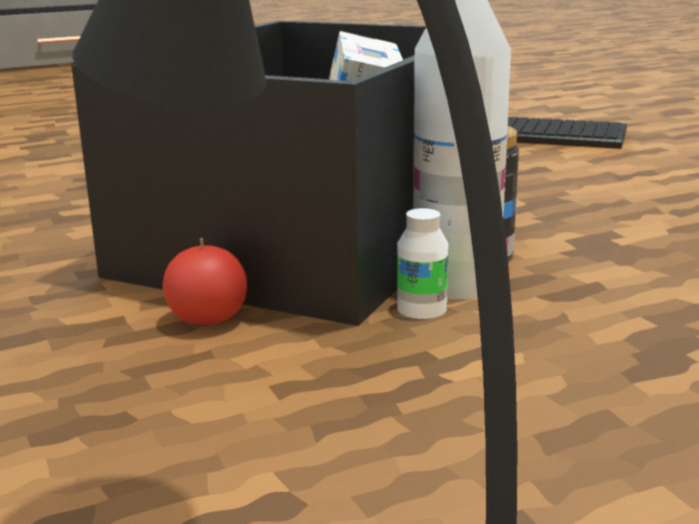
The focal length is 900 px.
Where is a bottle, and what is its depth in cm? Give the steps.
Pixel: (422, 266)
Opposite edges: (422, 209), (422, 318)
Size in the image = 318 - 209 = 109 px
Actual size ≈ 10.1 cm
Depth = focal length × actual size / size in the image = 900 × 10.1 / 109 = 83.4 cm
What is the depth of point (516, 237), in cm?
103.4
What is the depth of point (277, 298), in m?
0.850
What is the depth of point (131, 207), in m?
0.890
